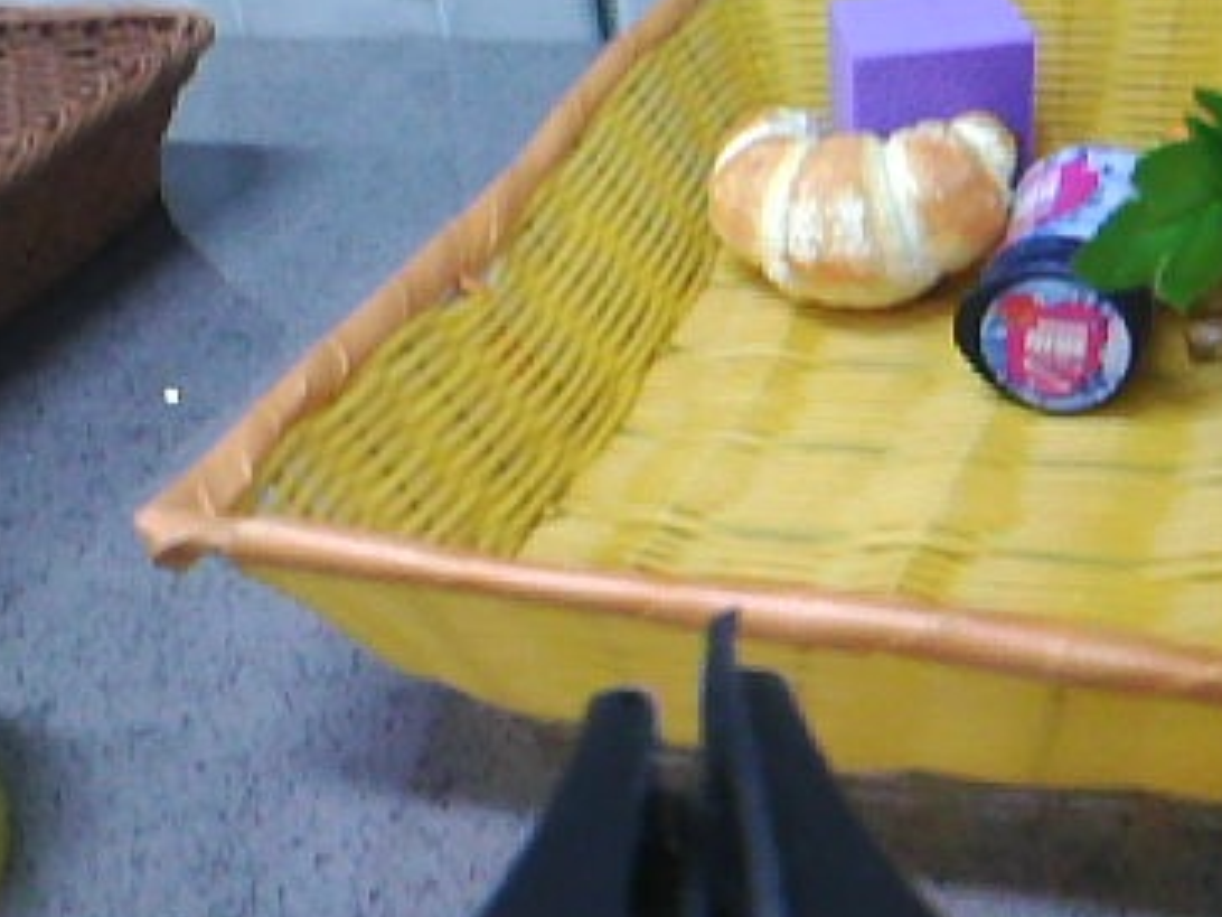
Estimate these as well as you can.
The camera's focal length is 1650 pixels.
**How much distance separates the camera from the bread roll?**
19.3 inches

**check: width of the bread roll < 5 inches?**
yes

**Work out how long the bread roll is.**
3.6 inches

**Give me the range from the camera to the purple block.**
20.9 inches

